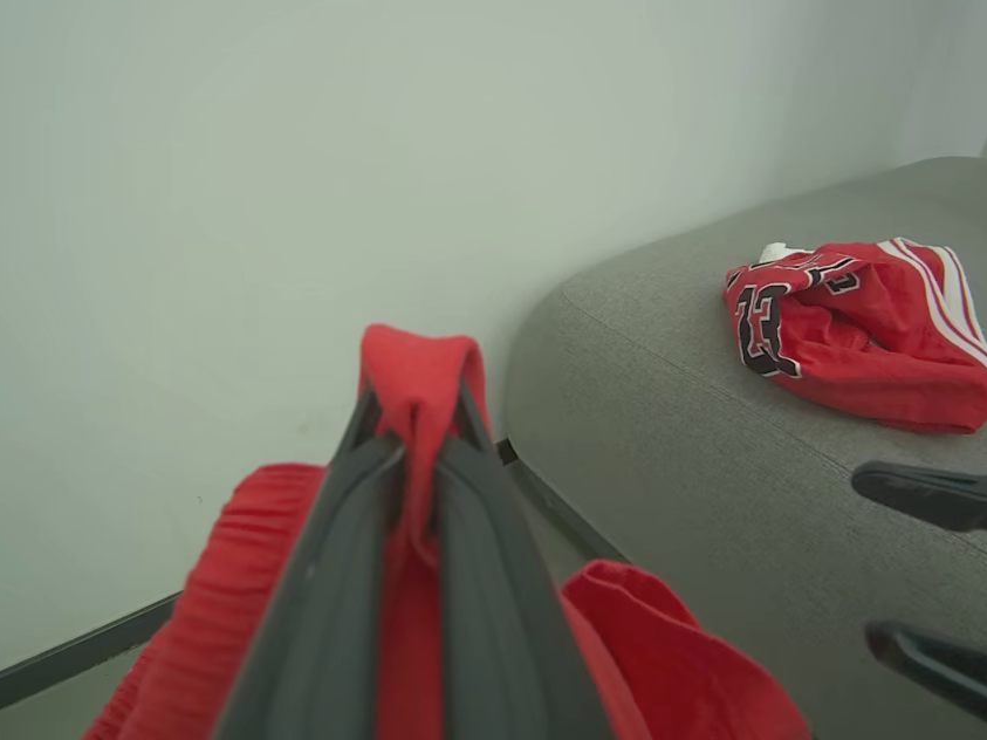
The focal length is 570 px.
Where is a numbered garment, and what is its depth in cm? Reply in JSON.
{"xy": [854, 310], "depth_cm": 41.8}
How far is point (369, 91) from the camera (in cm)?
47.7
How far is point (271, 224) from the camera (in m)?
0.489
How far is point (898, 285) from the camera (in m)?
0.419
